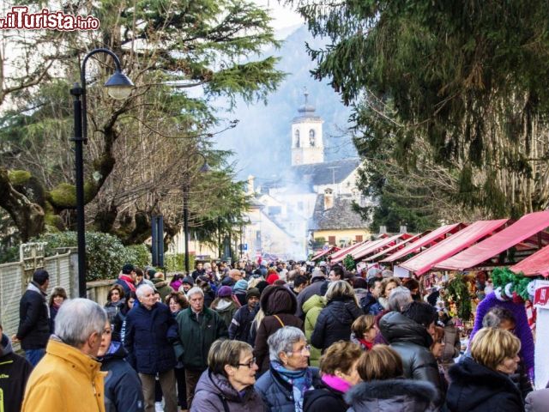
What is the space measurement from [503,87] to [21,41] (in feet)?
42.2

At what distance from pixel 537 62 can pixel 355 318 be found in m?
3.59

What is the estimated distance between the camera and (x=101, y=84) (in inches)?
1200

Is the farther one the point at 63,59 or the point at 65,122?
the point at 65,122

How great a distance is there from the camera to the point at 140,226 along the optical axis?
36.8 m

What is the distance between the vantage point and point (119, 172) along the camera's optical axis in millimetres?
31434

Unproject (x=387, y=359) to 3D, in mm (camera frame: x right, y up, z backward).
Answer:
(639, -867, -5411)

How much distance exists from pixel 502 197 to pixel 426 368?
33.9 feet

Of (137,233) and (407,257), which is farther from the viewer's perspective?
(137,233)

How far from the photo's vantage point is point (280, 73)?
3337cm

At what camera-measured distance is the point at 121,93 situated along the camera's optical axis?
1456 centimetres

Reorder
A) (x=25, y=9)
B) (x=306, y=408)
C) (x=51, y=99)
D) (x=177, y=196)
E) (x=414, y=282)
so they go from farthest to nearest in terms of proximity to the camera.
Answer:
(x=177, y=196) → (x=51, y=99) → (x=25, y=9) → (x=414, y=282) → (x=306, y=408)

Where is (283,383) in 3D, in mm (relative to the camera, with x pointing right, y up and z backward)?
(62, -1219, -6582)

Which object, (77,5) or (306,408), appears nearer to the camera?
(306,408)

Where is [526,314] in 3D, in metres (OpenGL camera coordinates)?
(2.72, -1.17, -10.33)

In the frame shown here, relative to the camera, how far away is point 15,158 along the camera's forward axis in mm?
40309

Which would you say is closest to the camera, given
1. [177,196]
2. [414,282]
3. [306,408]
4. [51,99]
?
[306,408]

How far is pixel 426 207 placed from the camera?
36.3m

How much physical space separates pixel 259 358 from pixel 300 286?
556cm

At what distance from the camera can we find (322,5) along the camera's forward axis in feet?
40.5

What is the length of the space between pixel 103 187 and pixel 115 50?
467 cm

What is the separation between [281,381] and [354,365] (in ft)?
2.77

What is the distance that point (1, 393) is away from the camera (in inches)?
236
